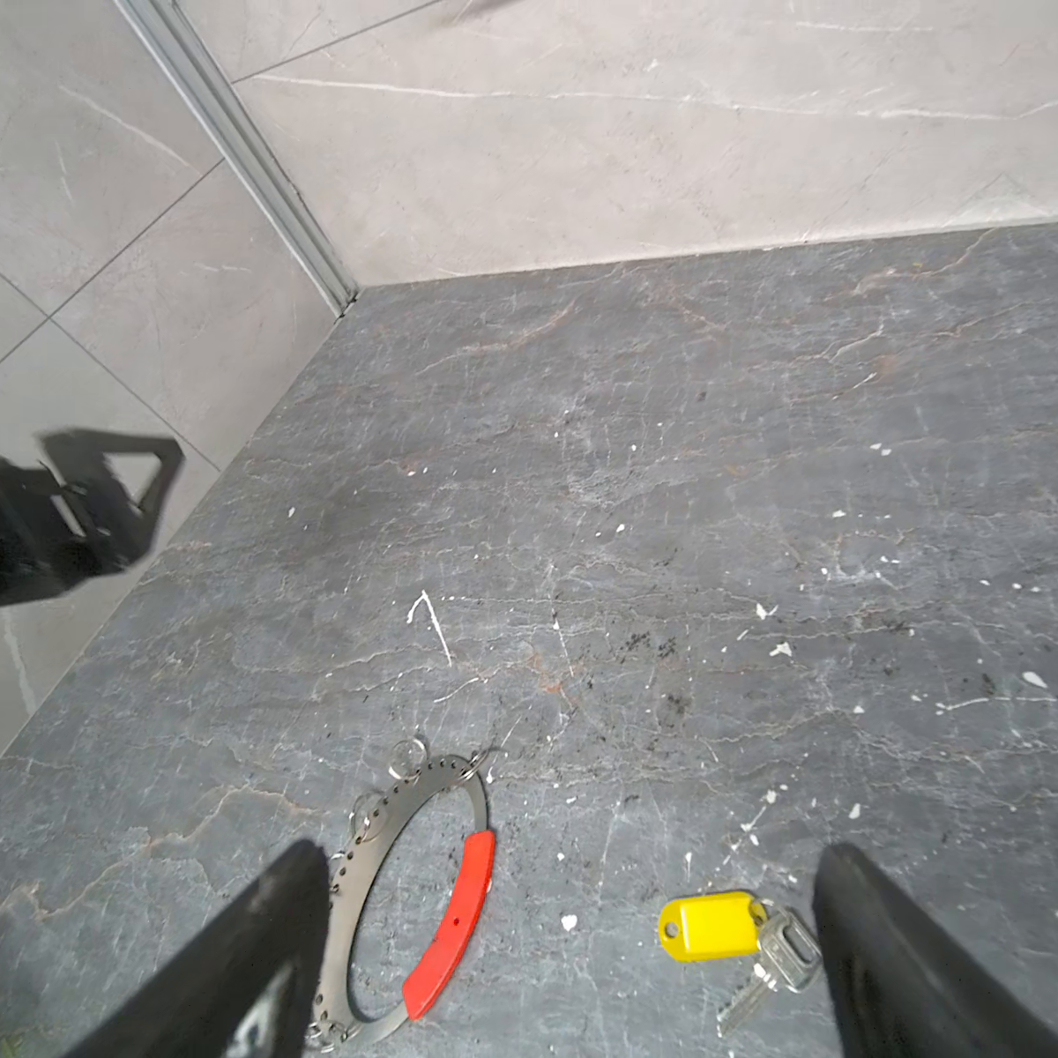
> If the red segment were slid straight toward the yellow key at (708,927), would it move right or left across the image?
Right
> Counting items across the picture from one side, which side, right or left, should you count from for the red segment to be counted after the yellow key at (708,927)?
Right
